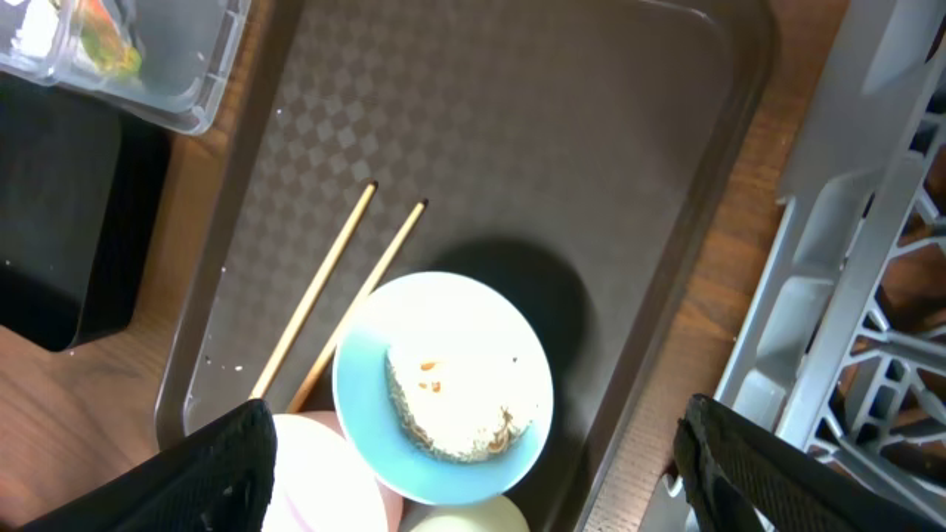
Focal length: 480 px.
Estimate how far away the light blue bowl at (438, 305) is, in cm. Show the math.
True size ~ 12.3 cm
Edges: (370, 297), (517, 480)
Apparent size = sqrt((517 - 370)**2 + (480 - 297)**2) = 235 px
Depth = focal length * true size / apparent size = 480 * 12.3 / 235 = 25.1 cm
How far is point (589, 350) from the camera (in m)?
0.266
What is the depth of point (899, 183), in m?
0.145
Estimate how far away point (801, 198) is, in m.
0.206
